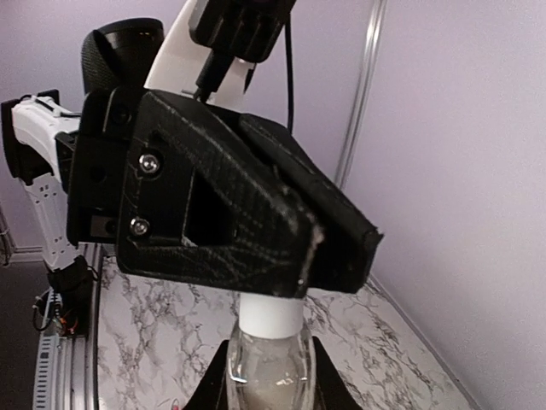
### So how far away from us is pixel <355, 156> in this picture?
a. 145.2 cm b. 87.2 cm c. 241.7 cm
b

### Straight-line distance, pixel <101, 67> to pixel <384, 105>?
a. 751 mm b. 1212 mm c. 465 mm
a

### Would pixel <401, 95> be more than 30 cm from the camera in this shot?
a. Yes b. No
a

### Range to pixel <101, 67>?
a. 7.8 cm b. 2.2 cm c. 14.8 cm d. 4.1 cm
c

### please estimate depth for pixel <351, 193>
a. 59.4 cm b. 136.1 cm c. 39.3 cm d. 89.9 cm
d

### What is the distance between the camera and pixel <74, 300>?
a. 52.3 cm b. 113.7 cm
a

